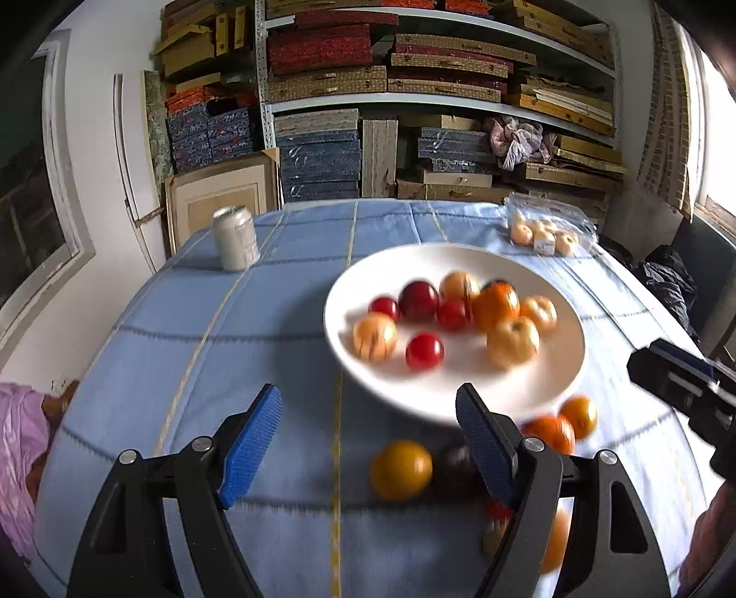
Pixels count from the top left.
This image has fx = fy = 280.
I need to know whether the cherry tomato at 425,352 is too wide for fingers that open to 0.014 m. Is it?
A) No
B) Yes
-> B
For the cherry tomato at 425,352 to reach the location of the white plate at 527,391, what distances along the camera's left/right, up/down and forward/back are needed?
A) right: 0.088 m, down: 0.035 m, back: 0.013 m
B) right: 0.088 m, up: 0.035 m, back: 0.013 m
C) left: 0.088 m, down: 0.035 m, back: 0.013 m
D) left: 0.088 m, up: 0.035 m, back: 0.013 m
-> A
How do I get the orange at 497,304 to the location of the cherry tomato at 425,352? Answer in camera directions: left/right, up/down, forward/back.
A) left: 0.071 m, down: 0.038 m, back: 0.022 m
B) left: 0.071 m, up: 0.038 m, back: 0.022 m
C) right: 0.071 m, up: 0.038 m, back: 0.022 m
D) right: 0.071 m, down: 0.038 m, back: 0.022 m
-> A
